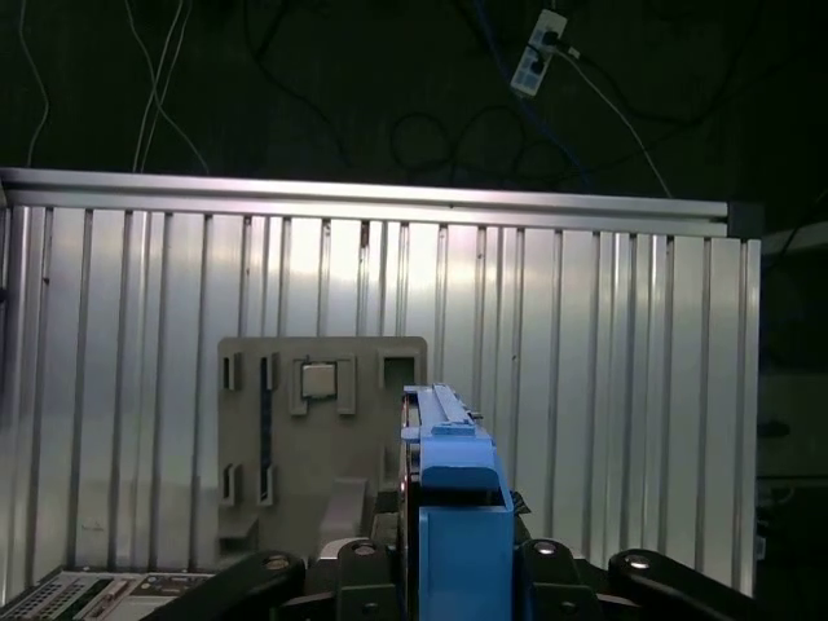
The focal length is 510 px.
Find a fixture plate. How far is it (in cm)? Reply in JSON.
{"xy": [325, 428], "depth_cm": 50.7}
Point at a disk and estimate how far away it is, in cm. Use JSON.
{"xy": [453, 506], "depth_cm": 11.8}
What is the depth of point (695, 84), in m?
1.411
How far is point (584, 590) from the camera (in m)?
0.096
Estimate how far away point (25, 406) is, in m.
0.507
